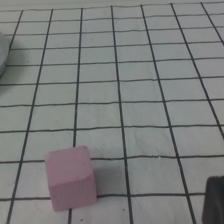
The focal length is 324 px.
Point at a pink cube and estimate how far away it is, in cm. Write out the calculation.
Location: (70, 178)
Edge pixels: (65, 149), (76, 207)
Size in pixels = sqrt((76 - 65)^2 + (207 - 149)^2) = 59 px
True size: about 4.7 cm
Depth = focal length * true size / size in pixels = 324 * 4.7 / 59 = 25.8 cm
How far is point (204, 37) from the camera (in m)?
0.447
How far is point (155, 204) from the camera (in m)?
0.261
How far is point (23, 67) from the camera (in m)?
0.411
